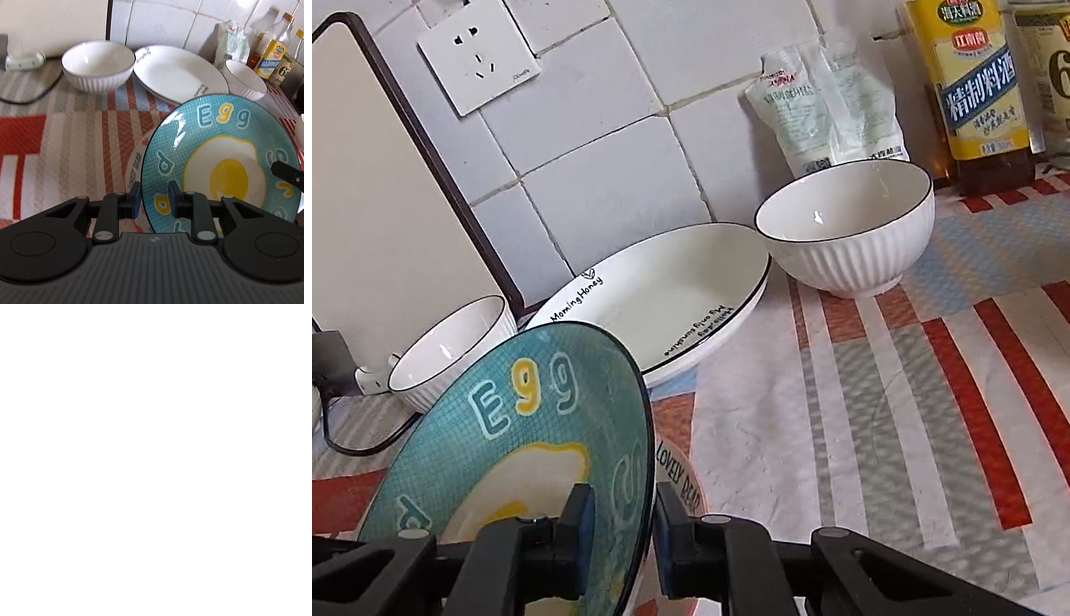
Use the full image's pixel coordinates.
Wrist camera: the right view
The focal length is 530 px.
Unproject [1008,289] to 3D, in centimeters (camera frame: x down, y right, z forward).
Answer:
(-1.7, 18.9, 27.9)

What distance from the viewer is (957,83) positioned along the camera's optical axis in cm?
34.2

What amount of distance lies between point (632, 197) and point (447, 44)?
0.223 metres

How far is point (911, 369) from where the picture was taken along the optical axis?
263 mm

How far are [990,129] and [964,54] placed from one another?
61mm

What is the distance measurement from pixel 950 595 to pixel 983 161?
0.393 m

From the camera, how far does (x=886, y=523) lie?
194 mm

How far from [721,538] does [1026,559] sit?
143 mm

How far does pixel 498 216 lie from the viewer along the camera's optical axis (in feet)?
1.638

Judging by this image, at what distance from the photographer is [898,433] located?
232mm

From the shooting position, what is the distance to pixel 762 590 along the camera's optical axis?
0.069 metres

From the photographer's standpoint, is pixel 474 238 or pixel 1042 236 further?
pixel 474 238

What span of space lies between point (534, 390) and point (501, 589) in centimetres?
15.2

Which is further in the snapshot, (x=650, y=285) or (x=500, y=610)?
(x=650, y=285)

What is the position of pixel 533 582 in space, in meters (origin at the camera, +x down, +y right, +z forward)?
(0.049, -0.028, 0.085)

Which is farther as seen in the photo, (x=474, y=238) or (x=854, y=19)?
(x=474, y=238)

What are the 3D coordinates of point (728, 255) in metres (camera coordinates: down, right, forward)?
(-0.040, 0.029, 0.407)

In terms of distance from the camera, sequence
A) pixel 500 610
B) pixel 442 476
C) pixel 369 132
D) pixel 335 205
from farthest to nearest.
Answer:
pixel 335 205 > pixel 369 132 > pixel 442 476 > pixel 500 610

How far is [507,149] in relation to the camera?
0.463 metres

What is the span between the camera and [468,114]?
0.445 meters

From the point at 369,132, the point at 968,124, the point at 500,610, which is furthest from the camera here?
the point at 369,132

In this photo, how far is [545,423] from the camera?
0.667 feet

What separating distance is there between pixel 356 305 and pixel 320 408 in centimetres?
16.7
